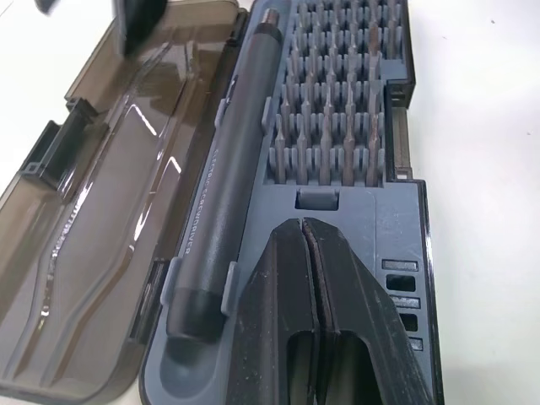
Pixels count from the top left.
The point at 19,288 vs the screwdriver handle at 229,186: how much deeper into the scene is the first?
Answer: 25 mm
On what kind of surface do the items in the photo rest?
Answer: A plain white surface.
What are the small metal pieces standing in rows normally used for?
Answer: They are normally fitted into a driver handle to turn screws of various types.
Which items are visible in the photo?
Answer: An open case with a translucent lid, a dark screwdriver handle, rows of metal bits and black gripper fingers are visible.
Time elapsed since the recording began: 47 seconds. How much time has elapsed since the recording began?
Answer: A total of 47 seconds has elapsed since the recording began.
